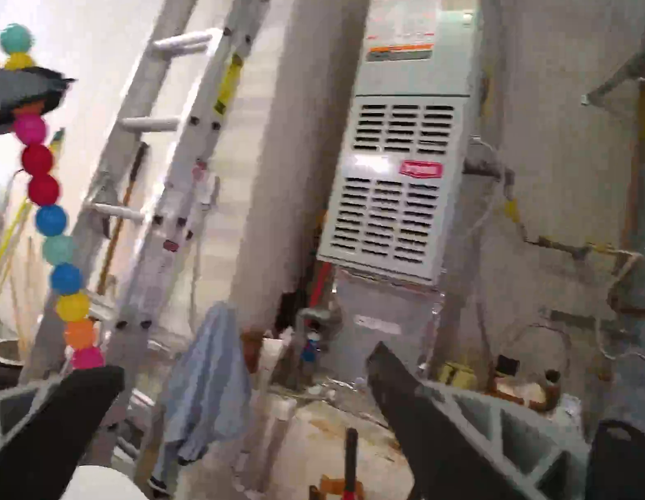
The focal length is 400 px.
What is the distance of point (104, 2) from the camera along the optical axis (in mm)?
1887

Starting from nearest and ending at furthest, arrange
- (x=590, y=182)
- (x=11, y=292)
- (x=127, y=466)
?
(x=127, y=466) < (x=590, y=182) < (x=11, y=292)

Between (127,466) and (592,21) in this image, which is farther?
(592,21)

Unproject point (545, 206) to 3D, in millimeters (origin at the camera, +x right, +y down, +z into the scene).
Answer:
(900, -178, 1661)

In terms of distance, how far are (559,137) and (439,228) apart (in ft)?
3.166

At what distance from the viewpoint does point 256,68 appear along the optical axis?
1.378 m

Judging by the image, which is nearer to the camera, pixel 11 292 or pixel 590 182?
pixel 590 182

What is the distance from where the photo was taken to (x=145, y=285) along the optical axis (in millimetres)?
1028

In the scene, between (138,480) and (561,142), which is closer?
(138,480)

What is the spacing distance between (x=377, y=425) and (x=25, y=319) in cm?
187.3

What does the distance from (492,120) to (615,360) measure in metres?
0.835

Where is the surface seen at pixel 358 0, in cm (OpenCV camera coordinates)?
(18.6, -112.8, 178.6)

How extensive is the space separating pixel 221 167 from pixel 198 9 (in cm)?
67.0

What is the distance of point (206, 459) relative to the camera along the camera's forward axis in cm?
130.3

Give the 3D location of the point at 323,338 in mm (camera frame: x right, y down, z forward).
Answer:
(13, 303, 1385)

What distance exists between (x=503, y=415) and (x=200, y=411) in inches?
40.74

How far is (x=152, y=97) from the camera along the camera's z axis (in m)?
1.342

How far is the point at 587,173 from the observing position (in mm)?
1604

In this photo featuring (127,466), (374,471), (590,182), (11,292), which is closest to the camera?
(374,471)

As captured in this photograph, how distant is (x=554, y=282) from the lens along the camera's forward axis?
1.623 m

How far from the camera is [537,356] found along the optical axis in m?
1.590

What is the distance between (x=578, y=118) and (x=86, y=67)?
2341 mm

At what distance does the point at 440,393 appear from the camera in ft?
0.302
